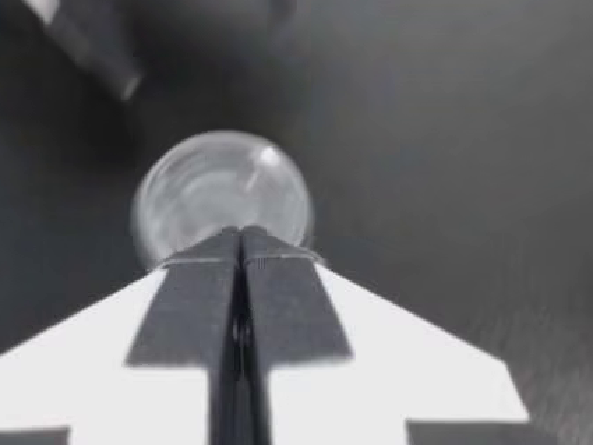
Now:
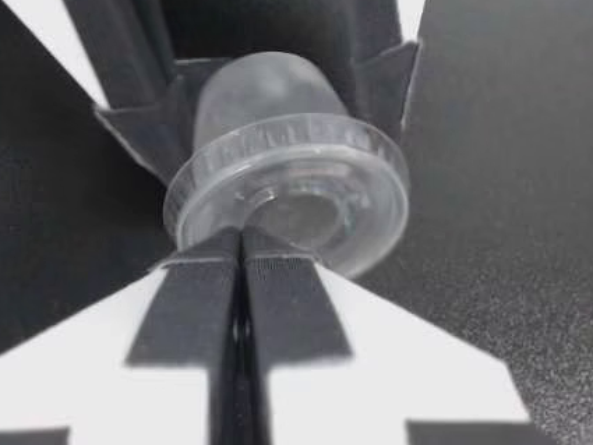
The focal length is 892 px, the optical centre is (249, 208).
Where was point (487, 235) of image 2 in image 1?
[415, 266]
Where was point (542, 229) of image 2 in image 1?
[455, 259]
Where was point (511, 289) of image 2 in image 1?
[434, 304]
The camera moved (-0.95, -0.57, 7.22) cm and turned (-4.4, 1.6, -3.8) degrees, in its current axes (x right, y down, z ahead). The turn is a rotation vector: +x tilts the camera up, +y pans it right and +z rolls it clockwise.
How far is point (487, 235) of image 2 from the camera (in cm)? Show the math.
In image 1: (415, 266)
Lens distortion: small
Without the rotation = (415, 266) rotated by (4.4, -1.6, 3.8) degrees = (387, 207)
Disparity in x = 387 - 487 = -100 px
Pixels from centre = 387 - 249 = 138 px
Depth = (focal length × move right - pixels from centre × move ahead) / disparity = (892 × (-0.95) - 138 × 7.22) / (-100) = (-847.4 - 996.36) / (-100) = -1843.76 / (-100) = 18.4 cm
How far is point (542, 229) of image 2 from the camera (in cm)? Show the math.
In image 1: (455, 259)
Lens distortion: small
Without the rotation = (455, 259) rotated by (4.4, -1.6, 3.8) degrees = (427, 203)
Disparity in x = 427 - 542 = -115 px
Pixels from centre = 427 - 249 = 178 px
Depth = (focal length × move right - pixels from centre × move ahead) / disparity = (892 × (-0.95) - 178 × 7.22) / (-115) = (-847.4 - 1285.16) / (-115) = -2132.56 / (-115) = 18.5 cm
